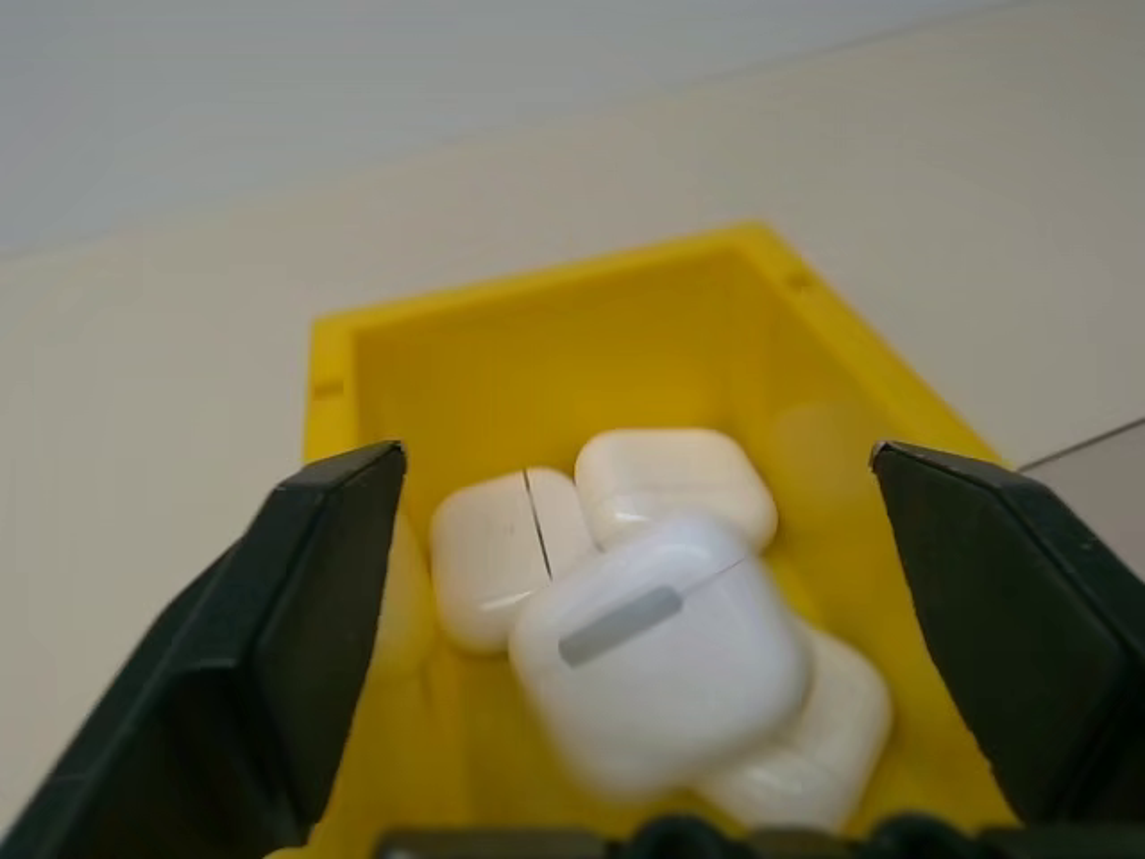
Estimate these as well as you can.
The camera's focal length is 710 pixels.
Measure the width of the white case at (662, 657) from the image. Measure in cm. about 5 cm
